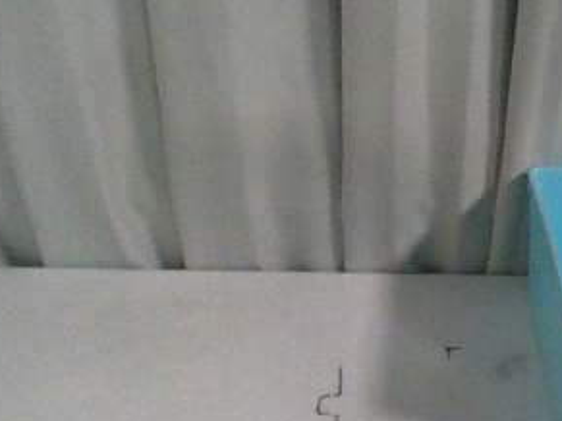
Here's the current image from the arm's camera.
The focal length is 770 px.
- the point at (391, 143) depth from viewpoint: 581 millimeters
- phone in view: nope
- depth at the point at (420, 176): 594 millimeters
